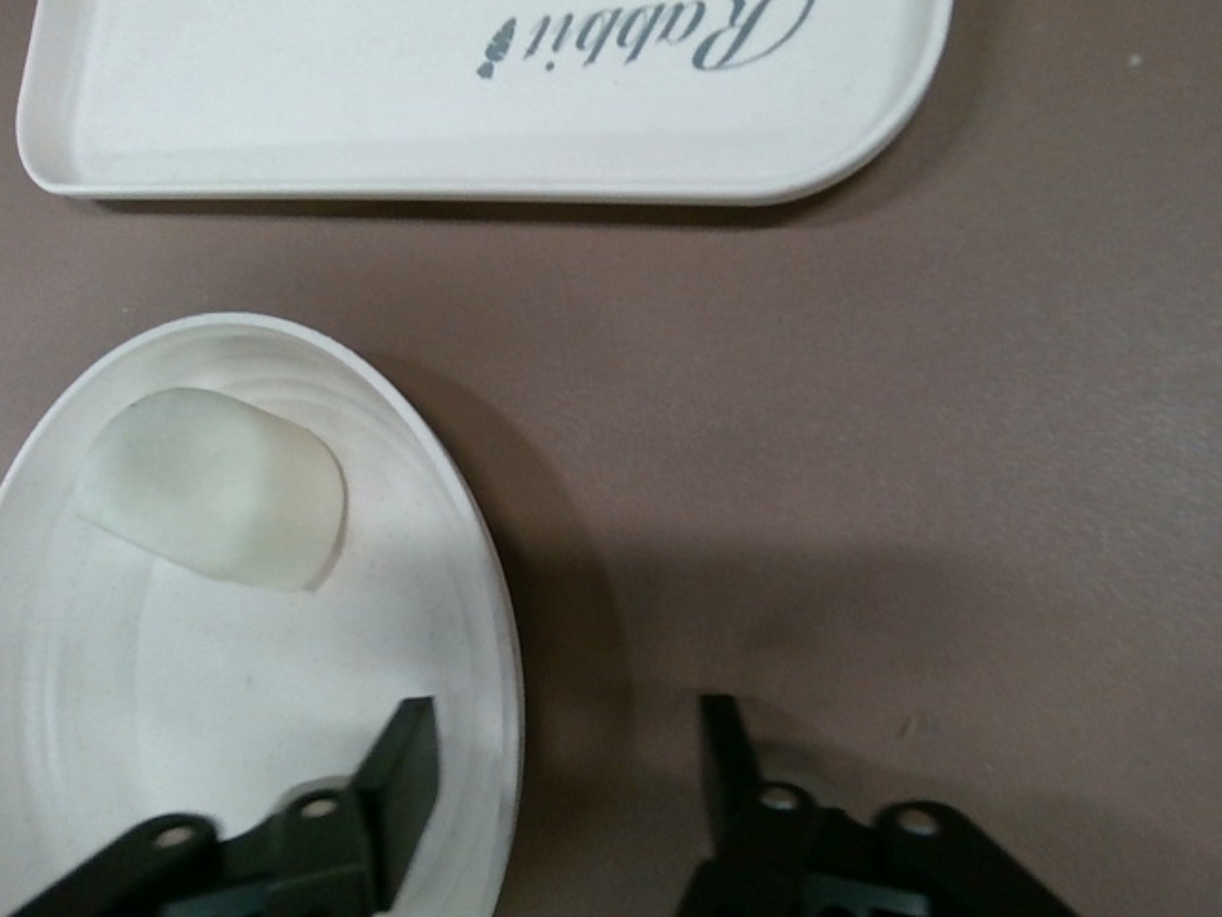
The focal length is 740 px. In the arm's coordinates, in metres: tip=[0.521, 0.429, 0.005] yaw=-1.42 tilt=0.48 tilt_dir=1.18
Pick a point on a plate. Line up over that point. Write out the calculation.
Plate: at (167, 688)
Going straight down, the gripper lands at: (574, 727)
Gap right in the image ≈ -0.122 m
Gap up in the image ≈ 0.003 m
Image right, in the arm's axes = (cos(yaw), sin(yaw)) = (cos(-1.42), sin(-1.42)) = (0.150, -0.989)
Image up, in the arm's axes = (-sin(yaw), cos(yaw)) = (0.989, 0.150)
Move = gap right × image right + gap up × image up = -0.122 × (0.150, -0.989) + 0.003 × (0.989, 0.150) = (-0.015, 0.121) m
New position = tip + move = (0.521, 0.429) + (-0.015, 0.121) = (0.506, 0.550) m
Distance to move = √((-0.015)² + 0.121²) = 0.122 m
Lined up already (within 0.02 m)? 0.122 ≥ 0.02, so no
